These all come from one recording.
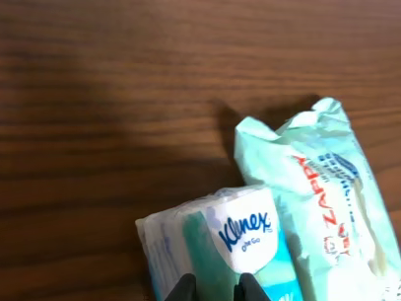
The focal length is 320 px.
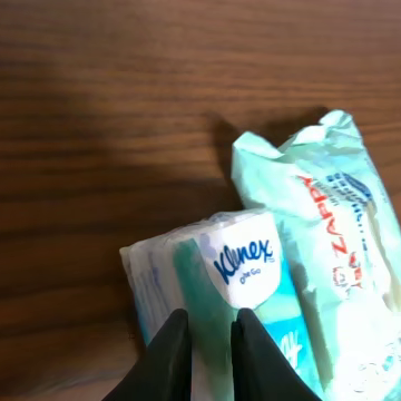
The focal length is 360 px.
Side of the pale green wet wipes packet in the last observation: right.
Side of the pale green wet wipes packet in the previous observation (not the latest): right.
